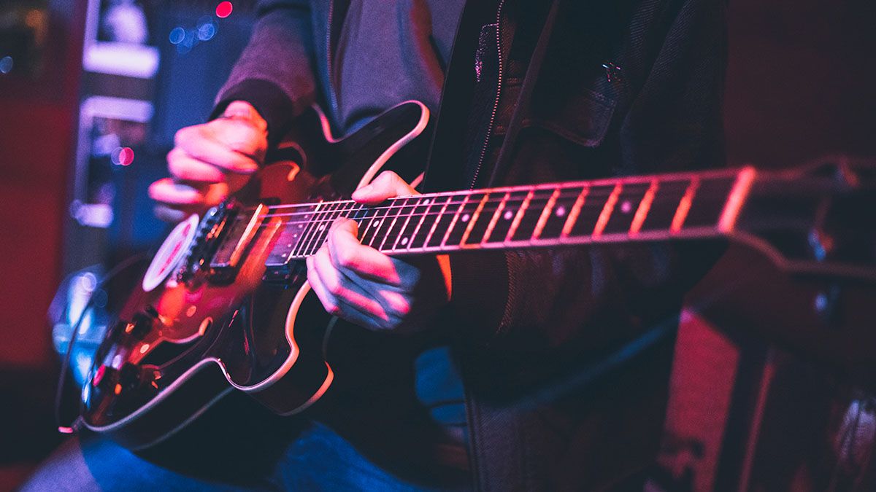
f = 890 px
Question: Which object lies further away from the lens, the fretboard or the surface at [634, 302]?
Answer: The surface at [634, 302].

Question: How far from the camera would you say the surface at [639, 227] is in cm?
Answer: Roughly 67 cm.

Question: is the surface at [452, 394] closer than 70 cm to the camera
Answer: No.

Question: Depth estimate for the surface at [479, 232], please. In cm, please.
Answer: Roughly 75 cm.

